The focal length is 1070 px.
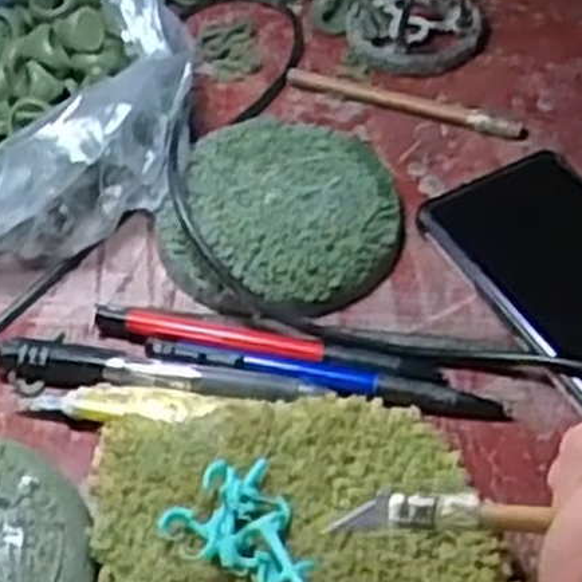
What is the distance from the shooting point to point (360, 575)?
0.343 meters

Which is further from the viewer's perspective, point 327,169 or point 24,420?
point 327,169

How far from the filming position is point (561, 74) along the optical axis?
21.62 inches

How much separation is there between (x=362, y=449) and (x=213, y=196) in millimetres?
148

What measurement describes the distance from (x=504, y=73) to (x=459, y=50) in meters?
0.026

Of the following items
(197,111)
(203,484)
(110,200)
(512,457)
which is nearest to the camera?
(203,484)

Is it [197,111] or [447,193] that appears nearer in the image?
[447,193]

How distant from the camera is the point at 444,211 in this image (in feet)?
1.569

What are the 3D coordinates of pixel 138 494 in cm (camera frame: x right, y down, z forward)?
(-5.1, 6.8, 36.3)

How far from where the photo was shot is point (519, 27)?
0.576 m

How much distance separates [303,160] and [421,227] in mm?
60

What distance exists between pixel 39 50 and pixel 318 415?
0.225m

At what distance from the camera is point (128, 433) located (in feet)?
1.251

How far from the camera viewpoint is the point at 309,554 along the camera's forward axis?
34.6 centimetres

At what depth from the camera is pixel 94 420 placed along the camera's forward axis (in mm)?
418

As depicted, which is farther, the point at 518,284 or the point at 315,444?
the point at 518,284

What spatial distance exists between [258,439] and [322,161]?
0.156 m

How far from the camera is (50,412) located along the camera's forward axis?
16.65 inches

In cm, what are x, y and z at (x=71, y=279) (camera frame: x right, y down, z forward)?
(-9.7, -0.5, 47.0)

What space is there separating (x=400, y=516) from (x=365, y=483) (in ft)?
0.257

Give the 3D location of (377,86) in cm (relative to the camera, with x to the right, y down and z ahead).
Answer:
(4.3, -10.3, 54.0)

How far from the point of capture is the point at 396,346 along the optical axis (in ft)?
1.432

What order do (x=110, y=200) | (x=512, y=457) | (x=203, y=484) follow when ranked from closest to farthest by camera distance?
(x=203, y=484), (x=512, y=457), (x=110, y=200)
